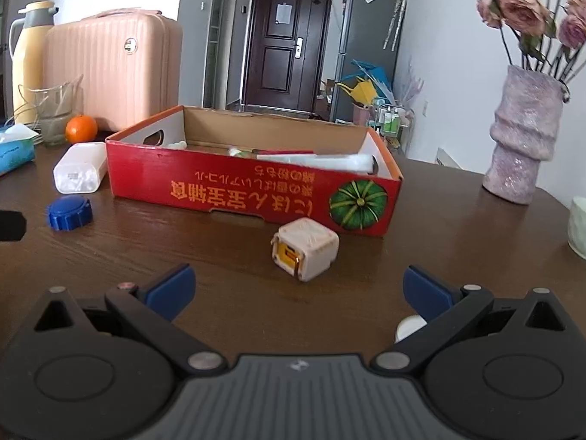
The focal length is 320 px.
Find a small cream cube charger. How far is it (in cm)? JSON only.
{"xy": [306, 249], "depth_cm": 25.0}
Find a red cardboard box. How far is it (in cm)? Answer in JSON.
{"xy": [252, 186], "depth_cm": 31.9}
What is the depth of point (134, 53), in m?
0.47
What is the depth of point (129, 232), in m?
0.28
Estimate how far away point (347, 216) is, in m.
0.33
